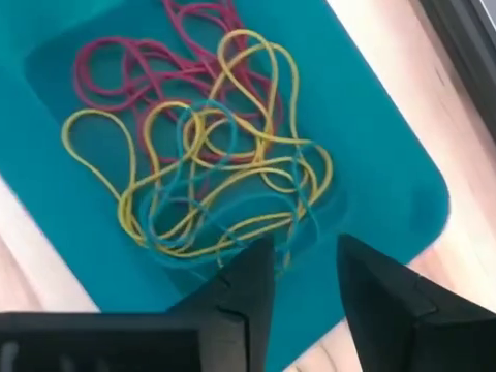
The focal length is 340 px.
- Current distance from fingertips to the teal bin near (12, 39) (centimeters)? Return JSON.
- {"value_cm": 15.8}
